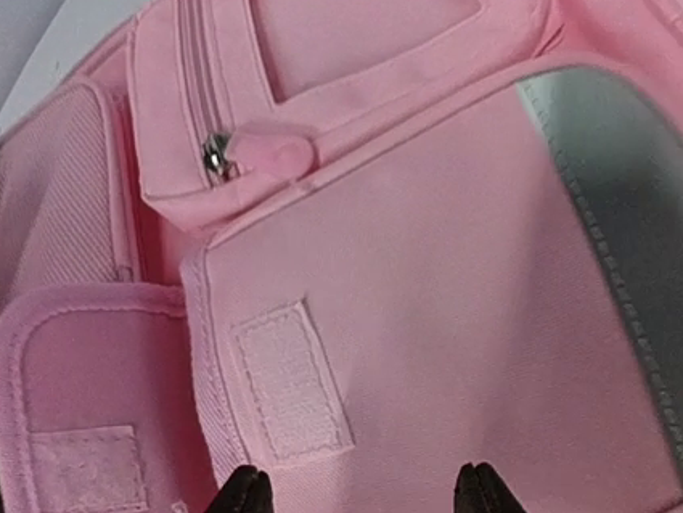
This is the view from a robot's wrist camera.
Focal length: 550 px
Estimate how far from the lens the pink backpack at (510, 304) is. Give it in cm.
Approx. 12.0 cm
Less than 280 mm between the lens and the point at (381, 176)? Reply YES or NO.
YES
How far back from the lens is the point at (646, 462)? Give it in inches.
Approx. 3.7 in
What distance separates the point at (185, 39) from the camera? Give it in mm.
Approx. 201 mm
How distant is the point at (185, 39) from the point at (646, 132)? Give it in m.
Approx. 0.170 m
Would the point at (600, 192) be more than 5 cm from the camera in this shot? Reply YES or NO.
YES
